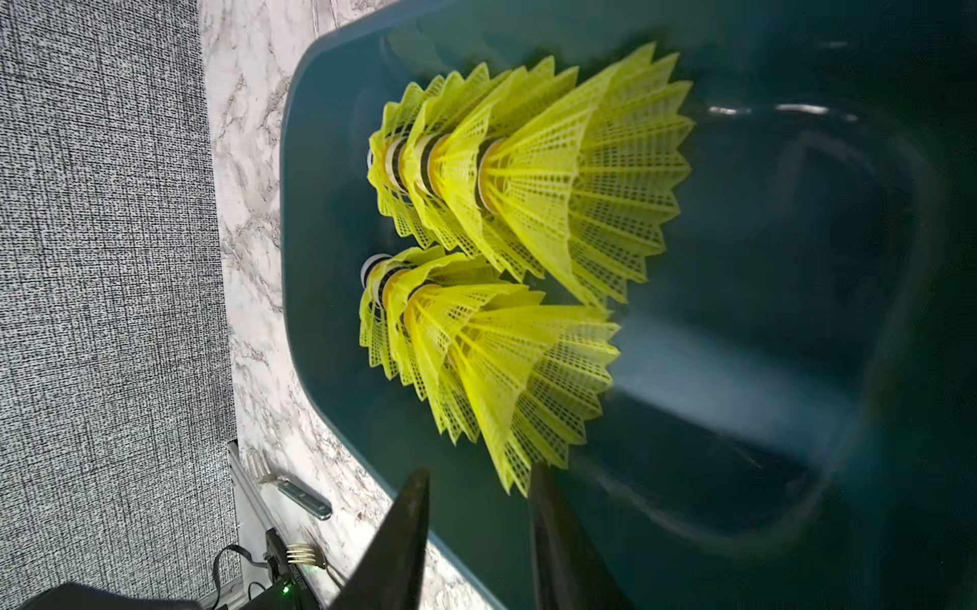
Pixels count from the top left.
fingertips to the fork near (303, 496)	left: 7.8 in, down: 10.8 in, forward: 7.4 in
